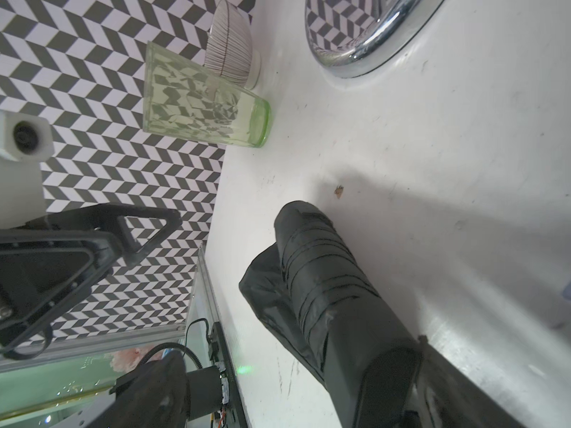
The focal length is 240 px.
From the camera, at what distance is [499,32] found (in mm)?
126

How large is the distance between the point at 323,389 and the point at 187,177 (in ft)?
1.47

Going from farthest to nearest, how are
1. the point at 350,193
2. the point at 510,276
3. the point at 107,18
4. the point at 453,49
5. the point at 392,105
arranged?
1. the point at 107,18
2. the point at 350,193
3. the point at 392,105
4. the point at 453,49
5. the point at 510,276

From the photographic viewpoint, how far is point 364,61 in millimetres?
183

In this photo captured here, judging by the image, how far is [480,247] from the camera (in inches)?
4.80

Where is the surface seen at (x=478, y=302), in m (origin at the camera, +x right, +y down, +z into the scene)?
(0.096, 0.041, 0.120)

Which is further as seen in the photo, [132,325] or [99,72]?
[132,325]

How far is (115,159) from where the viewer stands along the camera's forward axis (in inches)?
17.17

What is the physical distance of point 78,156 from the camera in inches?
16.12

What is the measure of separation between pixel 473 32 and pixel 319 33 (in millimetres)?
124

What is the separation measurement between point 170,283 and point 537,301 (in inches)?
25.95

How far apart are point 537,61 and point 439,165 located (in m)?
0.05

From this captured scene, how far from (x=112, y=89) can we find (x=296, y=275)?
0.43 m

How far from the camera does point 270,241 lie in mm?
296

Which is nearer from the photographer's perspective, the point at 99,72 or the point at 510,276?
the point at 510,276

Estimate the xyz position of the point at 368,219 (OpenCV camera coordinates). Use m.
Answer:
(0.061, 0.004, 0.178)

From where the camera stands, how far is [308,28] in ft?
0.76

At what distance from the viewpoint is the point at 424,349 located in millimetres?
85

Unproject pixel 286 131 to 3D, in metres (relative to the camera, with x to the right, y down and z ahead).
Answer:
(0.002, -0.091, 0.285)

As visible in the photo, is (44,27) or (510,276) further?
(44,27)

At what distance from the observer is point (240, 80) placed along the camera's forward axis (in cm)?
34.6

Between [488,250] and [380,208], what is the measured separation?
0.06 meters

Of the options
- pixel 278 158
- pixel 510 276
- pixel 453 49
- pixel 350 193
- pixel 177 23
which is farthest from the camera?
pixel 177 23
